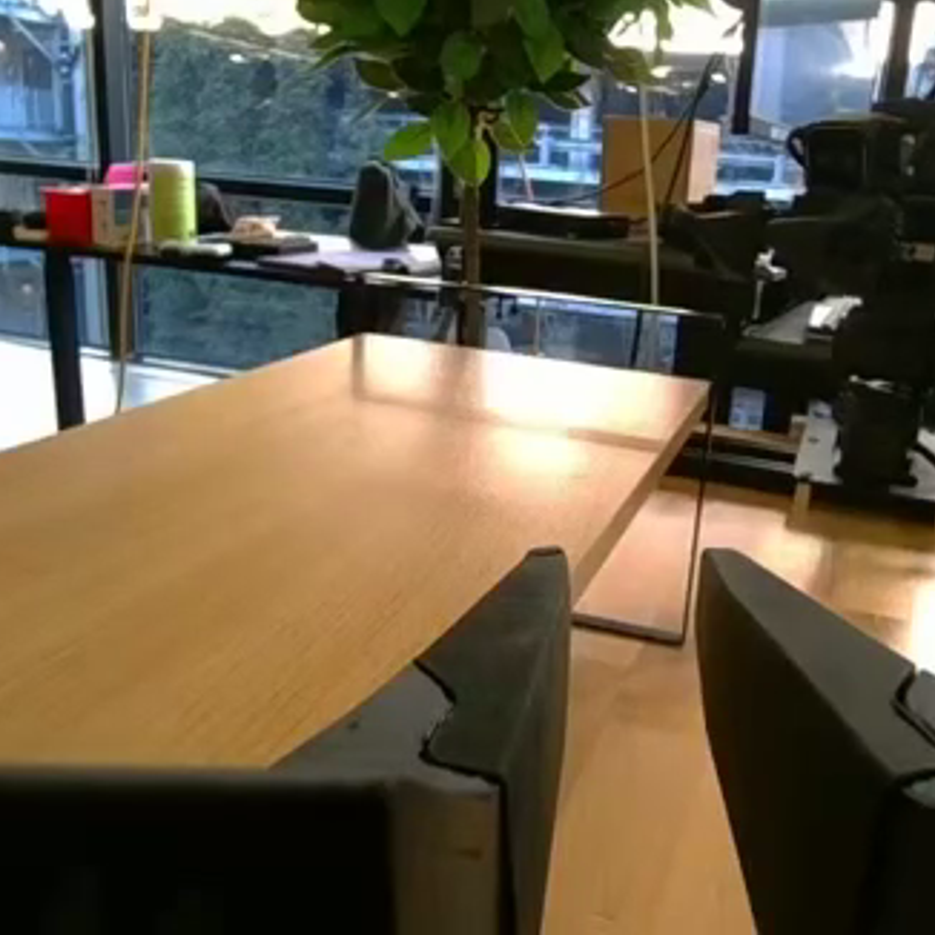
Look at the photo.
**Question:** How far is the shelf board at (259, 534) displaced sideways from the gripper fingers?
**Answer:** Left: 0.091 metres.

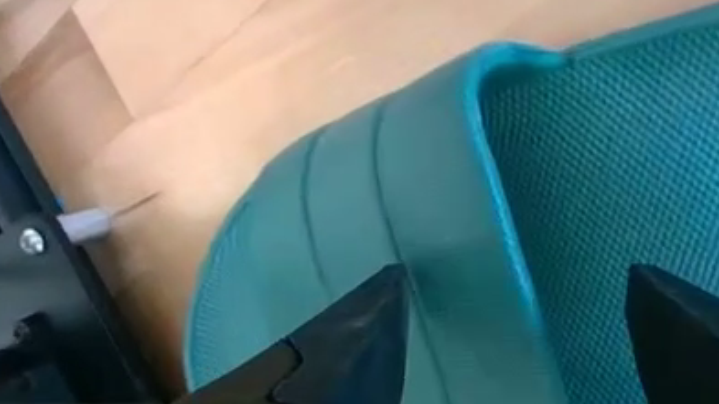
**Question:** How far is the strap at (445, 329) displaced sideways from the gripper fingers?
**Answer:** Left: 0.011 metres.

